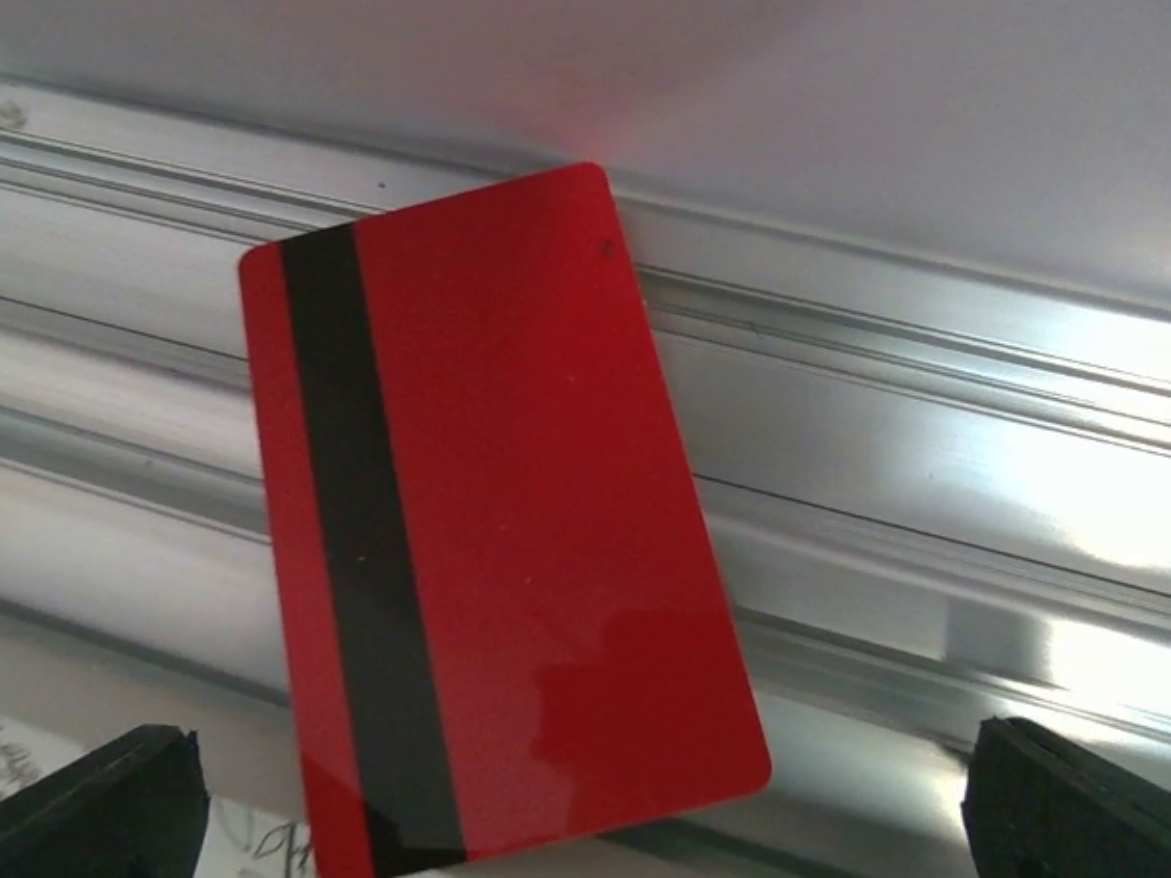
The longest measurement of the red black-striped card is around 86 mm.
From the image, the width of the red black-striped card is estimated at 53 mm.
